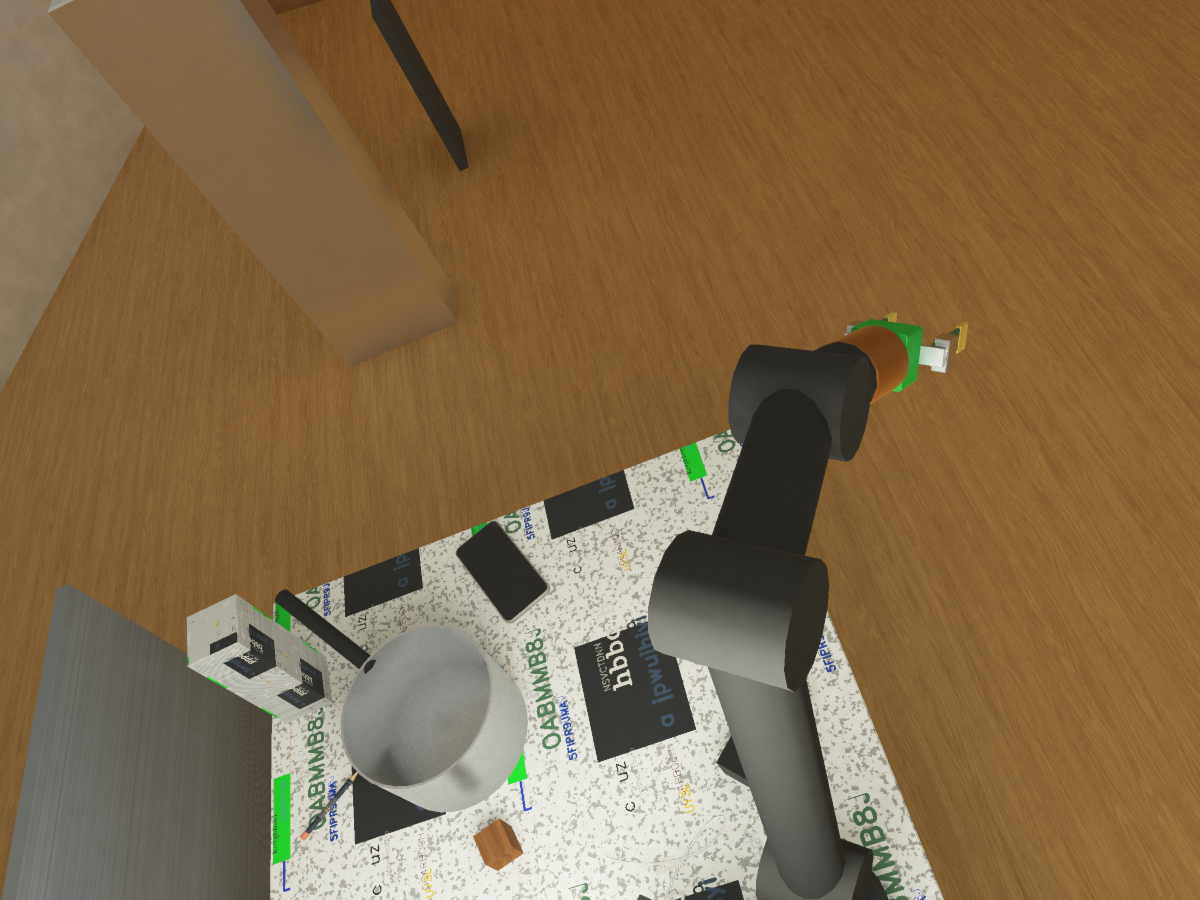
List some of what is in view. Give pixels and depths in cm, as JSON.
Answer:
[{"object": "box", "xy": [257, 659], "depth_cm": 120.0}, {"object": "pot", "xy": [426, 713], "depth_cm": 126.3}]

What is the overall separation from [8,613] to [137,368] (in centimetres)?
82.7

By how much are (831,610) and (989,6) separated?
182.6 cm

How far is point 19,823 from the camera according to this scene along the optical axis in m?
1.141

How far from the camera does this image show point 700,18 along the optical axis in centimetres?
305.8

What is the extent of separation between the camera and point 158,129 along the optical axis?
2.046m

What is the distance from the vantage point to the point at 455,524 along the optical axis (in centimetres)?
224.3

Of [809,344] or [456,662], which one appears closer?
[456,662]

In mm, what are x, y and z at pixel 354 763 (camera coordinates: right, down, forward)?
(-288, 368, 1132)

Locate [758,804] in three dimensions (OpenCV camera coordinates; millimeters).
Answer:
(116, 259, 706)

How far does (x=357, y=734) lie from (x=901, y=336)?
0.810m

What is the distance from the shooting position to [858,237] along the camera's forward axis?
7.626ft

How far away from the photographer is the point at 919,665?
1.715 metres

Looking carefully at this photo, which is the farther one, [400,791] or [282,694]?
[282,694]

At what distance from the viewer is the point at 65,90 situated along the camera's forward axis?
358.6 centimetres

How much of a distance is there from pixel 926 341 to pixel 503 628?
1247mm

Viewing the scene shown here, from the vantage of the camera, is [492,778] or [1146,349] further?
[1146,349]

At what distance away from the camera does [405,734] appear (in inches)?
49.43
